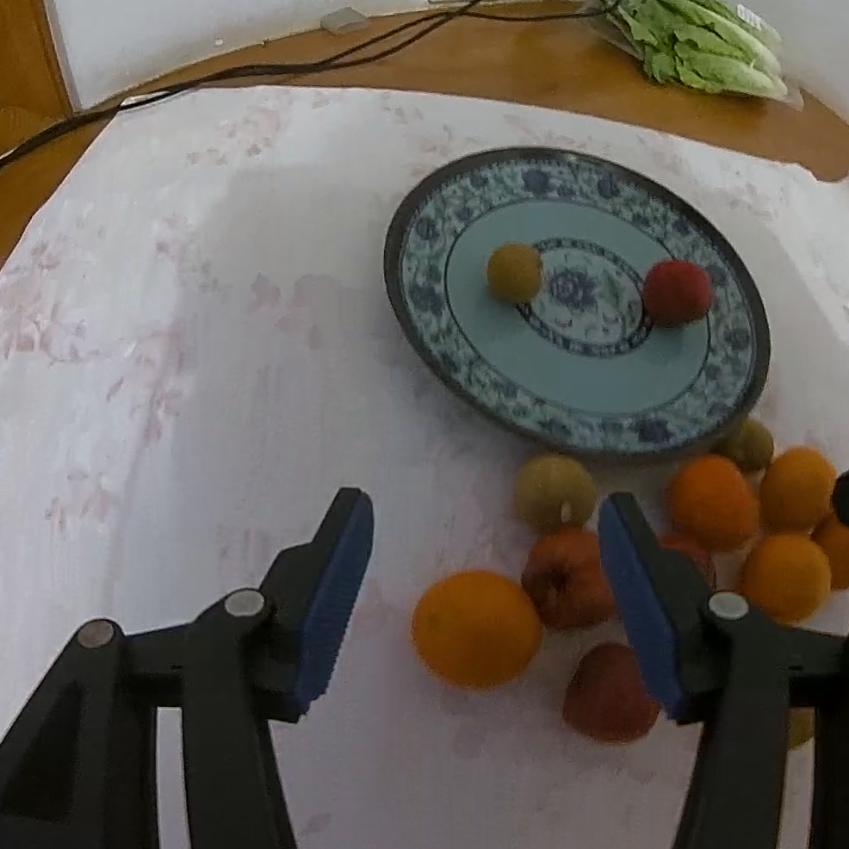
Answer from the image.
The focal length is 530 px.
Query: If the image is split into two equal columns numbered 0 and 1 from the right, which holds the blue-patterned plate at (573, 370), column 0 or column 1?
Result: column 0
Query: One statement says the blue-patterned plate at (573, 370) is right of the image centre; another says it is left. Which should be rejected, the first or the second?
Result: the second
